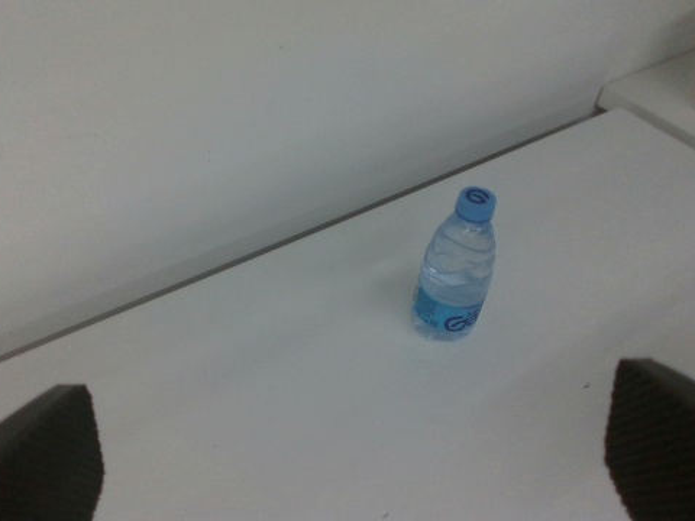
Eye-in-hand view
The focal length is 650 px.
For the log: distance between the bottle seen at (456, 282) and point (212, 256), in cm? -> about 29.7cm
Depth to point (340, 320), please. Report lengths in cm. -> about 65.1cm
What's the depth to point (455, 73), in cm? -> about 77.9cm
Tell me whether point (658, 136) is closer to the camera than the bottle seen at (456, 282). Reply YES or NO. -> NO
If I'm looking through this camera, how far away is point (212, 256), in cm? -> about 73.9cm
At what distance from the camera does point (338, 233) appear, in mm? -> about 738mm
